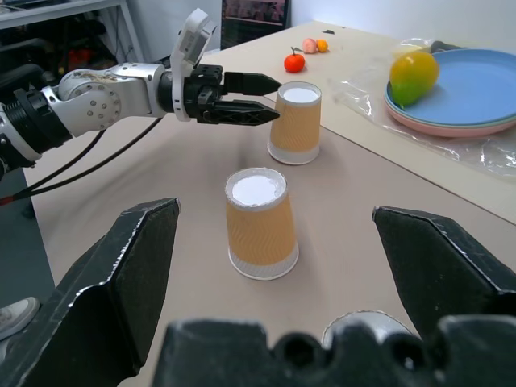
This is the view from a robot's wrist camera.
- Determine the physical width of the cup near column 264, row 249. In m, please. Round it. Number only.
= 0.06
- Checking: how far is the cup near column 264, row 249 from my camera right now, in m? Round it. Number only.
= 0.27
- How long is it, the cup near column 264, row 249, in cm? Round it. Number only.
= 10
